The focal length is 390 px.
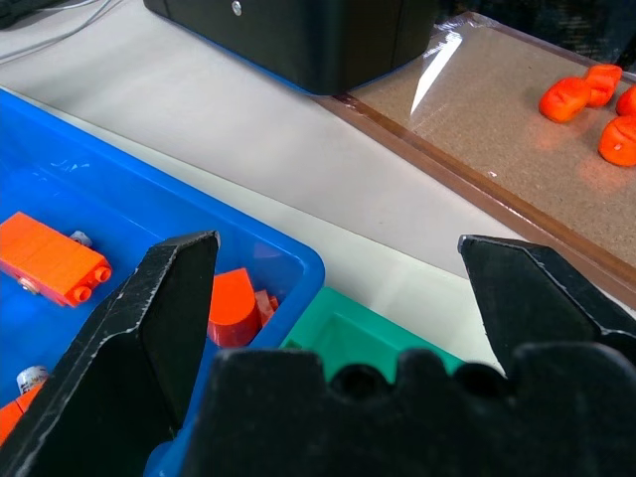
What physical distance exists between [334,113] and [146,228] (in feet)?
0.668

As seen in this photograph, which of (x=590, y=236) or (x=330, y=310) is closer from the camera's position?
(x=330, y=310)

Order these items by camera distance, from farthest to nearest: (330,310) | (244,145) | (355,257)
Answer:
1. (244,145)
2. (355,257)
3. (330,310)

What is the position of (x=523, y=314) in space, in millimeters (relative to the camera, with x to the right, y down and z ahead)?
(40, 15, 74)

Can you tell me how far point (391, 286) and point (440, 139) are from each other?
155 millimetres

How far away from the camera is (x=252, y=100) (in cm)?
37.5

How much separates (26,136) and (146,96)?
0.434 ft

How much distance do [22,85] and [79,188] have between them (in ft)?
0.610

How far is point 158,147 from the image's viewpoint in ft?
1.049

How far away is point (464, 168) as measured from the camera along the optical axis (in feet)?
1.012

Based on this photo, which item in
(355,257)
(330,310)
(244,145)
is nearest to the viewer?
(330,310)

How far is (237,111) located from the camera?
361 millimetres

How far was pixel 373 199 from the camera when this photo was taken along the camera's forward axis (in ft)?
0.976

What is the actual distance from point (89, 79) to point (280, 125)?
20.5cm

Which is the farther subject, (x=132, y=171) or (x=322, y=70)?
(x=322, y=70)

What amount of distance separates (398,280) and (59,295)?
0.195 meters

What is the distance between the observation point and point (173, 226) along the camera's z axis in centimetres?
23.5

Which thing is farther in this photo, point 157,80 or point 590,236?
point 157,80

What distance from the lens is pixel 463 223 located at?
0.285m

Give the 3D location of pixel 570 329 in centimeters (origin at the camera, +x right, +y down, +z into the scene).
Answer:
(4.2, 1.5, 6.3)

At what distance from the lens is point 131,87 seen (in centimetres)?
37.9

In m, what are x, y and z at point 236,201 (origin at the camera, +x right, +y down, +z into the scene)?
(-0.056, -0.027, 0.288)

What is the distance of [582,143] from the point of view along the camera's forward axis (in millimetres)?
337
